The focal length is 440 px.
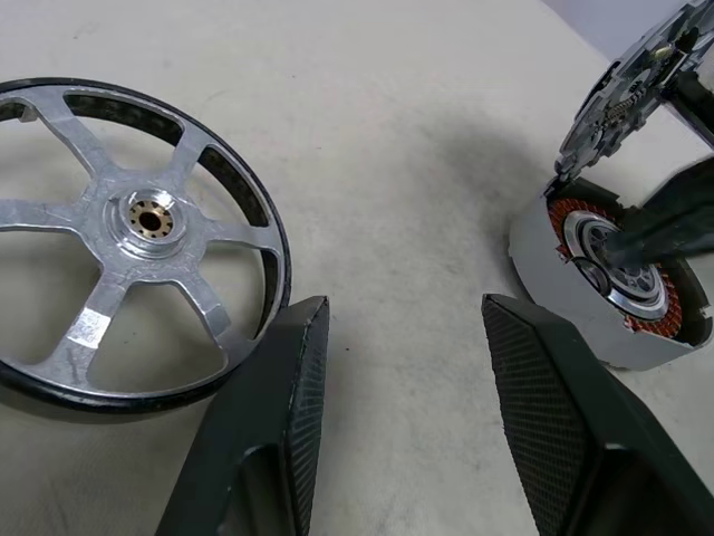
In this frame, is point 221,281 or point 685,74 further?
point 685,74

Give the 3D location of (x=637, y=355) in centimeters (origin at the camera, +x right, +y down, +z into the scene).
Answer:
(11.3, 3.3, 17.6)

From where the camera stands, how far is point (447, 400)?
0.143 metres

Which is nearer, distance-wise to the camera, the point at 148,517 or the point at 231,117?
the point at 148,517

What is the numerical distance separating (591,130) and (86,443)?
0.210 metres

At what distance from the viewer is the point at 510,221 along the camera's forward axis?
222 mm

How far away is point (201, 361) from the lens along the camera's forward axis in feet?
0.385

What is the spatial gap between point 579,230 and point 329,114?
12.8 cm

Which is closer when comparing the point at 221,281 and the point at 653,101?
the point at 221,281

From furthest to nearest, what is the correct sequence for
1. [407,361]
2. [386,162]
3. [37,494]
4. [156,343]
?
[386,162] → [407,361] → [156,343] → [37,494]

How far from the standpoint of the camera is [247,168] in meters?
0.132

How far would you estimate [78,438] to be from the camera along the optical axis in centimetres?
9.7

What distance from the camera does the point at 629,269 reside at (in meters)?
0.190

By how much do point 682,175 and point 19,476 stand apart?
22.1cm

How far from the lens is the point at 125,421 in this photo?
4.02 inches

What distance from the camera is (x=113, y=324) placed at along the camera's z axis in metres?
0.113

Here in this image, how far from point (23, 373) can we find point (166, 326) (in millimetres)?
40

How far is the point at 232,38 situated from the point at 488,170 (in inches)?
5.85

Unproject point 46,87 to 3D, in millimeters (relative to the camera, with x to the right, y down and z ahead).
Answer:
(-72, -43, 101)

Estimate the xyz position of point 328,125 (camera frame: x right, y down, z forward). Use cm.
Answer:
(-1.3, -6.9, 20.6)

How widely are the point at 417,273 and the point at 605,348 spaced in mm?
82

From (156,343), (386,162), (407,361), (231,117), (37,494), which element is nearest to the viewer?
(37,494)

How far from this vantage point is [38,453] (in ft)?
0.304
